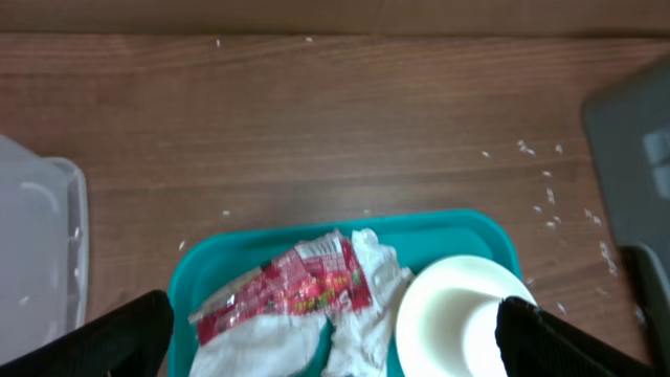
- Distance from the end of the fingers to the tray at (x=431, y=236), please. No need to be exact.
- 0.24 metres
